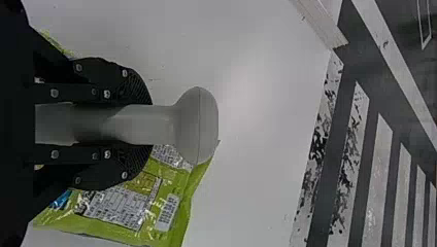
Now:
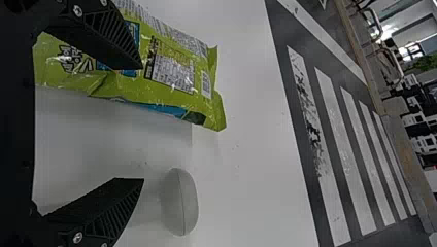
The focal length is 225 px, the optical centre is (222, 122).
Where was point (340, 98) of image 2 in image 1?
[395, 155]
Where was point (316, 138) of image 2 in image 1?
[346, 192]
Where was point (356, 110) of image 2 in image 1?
[408, 175]
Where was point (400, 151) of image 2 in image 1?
out of view
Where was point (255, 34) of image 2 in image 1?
[293, 109]
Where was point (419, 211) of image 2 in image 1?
out of view
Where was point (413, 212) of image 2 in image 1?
out of view
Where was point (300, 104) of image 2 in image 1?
[342, 150]
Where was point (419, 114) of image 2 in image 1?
out of view
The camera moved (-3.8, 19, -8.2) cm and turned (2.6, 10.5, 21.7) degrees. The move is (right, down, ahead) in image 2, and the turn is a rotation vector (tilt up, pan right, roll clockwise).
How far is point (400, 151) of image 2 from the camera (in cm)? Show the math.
Same point in image 1: out of view, so can't triangulate
Depth by eye ≈ 547.0 cm
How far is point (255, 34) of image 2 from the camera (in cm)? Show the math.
Same point in image 1: (293, 109)
Lens distortion: small
Without the rotation = (293, 109) rotated by (-2.6, -10.5, -21.7) degrees = (243, 103)
Disparity in y = 103 - 34 = 69 px
Pixels from centre = 103 - 122 = -19 px
Depth = (focal length × move down - pixels from centre × move ahead) / disparity = (225 × 19 - (-19) × (-8.2)) / 69 = (4275 - 155.8) / 69 = 4119.2 / 69 = 59.7 cm
